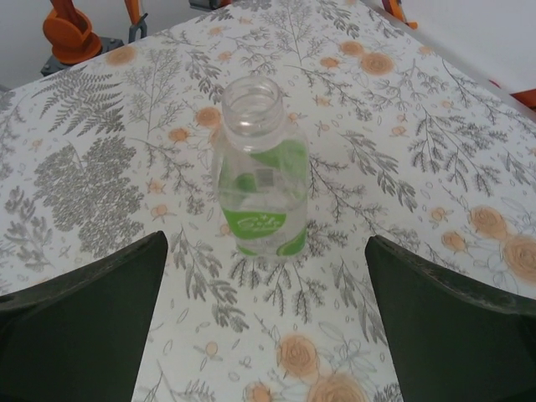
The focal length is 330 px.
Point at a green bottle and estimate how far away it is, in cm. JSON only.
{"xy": [260, 167], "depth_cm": 17.7}
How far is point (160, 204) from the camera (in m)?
0.315
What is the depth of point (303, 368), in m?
0.237
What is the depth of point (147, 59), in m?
0.429
